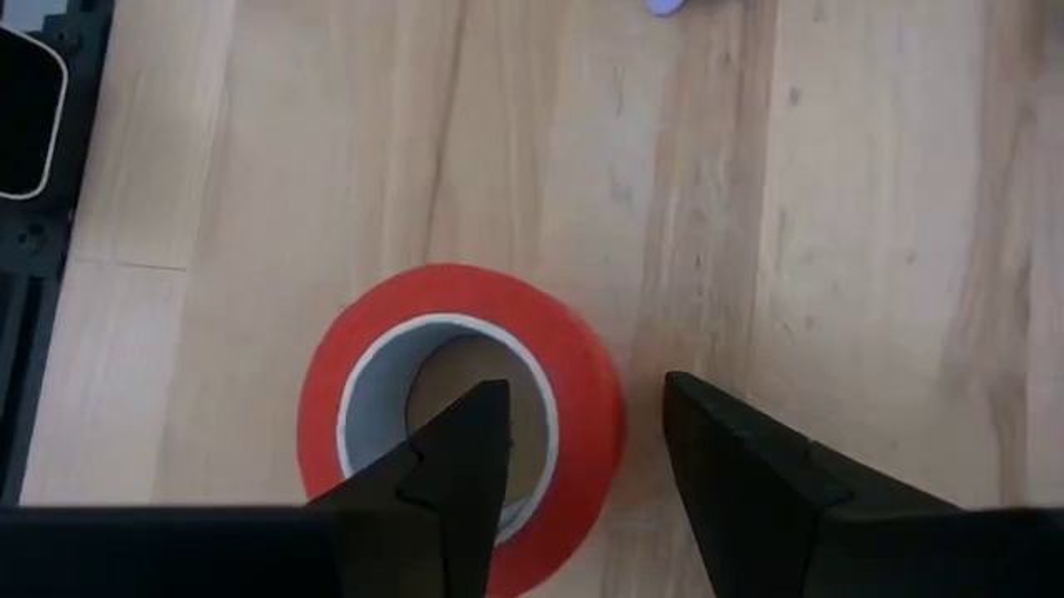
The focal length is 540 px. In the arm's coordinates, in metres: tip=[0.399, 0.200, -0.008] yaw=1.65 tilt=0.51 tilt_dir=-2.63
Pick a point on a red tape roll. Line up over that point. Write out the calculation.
Red tape roll: pixel (441, 301)
Spot straight below the gripper: (587, 393)
Gap right in the picture ≈ -0.023 m
Gap up in the picture ≈ 0.017 m
Picture right, in the arm's axes = (cos(yaw), sin(yaw)) = (cos(1.65), sin(1.65)) = (-0.079, 0.997)
Picture up, in the arm's axes = (-sin(yaw), cos(yaw)) = (-0.997, -0.079)
Move = gap right × picture right + gap up × picture up = -0.023 × (-0.079, 0.997) + 0.017 × (-0.997, -0.079) = (-0.015, -0.024) m
New position = tip + move = (0.399, 0.200) + (-0.015, -0.024) = (0.384, 0.176) m
Distance to move = √((-0.015)² + (-0.024)²) = 0.028 m
Lined up before moving (within 0.02 m)? 0.028 ≥ 0.02, so no
